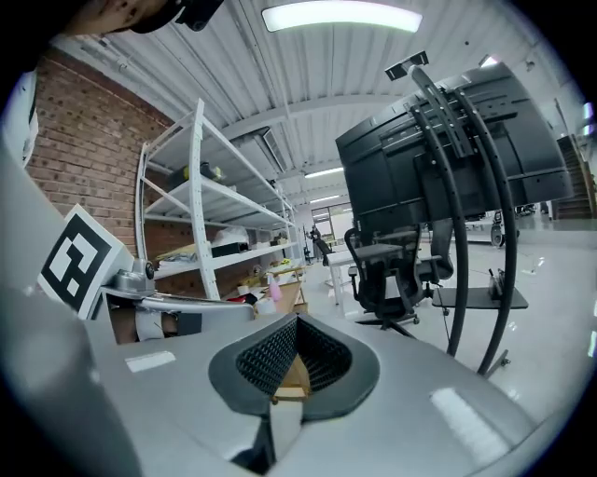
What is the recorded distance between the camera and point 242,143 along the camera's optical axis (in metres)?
1.730

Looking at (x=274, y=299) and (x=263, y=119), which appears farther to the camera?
(x=263, y=119)

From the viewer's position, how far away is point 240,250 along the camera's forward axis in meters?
0.848

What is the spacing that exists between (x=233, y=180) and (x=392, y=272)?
169.0cm

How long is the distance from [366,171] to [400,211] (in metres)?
0.305

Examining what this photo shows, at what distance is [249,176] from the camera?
1.421 metres

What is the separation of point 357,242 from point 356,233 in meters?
0.093

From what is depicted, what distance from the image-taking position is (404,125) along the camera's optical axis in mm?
439

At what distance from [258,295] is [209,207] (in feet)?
2.658

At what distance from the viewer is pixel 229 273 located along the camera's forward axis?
4.982 ft

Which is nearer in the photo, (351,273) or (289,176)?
(351,273)

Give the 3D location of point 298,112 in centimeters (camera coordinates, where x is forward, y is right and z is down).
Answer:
(145.4, 0.9, -166.0)

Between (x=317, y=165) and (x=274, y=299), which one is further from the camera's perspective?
(x=317, y=165)

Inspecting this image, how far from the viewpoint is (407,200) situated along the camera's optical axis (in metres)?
0.562

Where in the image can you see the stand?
[459, 252]

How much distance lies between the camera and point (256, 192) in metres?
1.922

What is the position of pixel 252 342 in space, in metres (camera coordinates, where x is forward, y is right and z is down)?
(0.064, -0.024, 0.054)

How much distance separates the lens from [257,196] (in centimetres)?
208.3
